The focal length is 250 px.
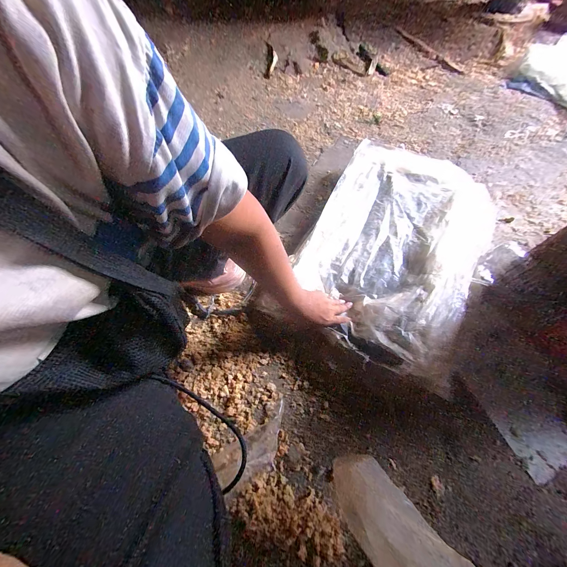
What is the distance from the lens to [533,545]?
1.311ft

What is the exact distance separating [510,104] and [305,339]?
1217 millimetres

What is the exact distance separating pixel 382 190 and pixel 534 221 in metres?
0.44

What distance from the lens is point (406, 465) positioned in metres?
0.45

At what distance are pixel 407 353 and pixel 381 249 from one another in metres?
0.27

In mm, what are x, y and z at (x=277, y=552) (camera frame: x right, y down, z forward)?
(-9, 421, 399)

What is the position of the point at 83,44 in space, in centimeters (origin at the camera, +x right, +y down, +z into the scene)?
(-9.5, -11.4, 12.1)

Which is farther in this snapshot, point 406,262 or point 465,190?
point 465,190

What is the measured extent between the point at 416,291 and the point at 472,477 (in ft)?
1.11

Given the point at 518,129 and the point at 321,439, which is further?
the point at 518,129

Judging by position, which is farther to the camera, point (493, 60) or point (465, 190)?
point (493, 60)

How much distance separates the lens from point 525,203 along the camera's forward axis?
75.0 cm

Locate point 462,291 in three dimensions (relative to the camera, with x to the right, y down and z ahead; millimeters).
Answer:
(397, 18, 564)

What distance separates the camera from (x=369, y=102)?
100.0 cm

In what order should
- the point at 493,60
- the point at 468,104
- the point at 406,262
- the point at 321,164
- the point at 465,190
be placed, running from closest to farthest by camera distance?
1. the point at 406,262
2. the point at 465,190
3. the point at 321,164
4. the point at 468,104
5. the point at 493,60

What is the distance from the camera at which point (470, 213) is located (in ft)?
2.13

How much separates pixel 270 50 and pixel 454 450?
158.5 centimetres

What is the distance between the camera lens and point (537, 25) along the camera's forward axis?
122.8cm

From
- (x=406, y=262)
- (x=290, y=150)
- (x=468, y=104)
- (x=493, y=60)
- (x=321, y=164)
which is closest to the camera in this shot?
(x=290, y=150)

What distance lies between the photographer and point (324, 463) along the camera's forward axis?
46.4 cm

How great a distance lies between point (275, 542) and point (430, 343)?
0.43 meters

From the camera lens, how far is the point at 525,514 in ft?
1.37

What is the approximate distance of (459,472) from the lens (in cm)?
44.7
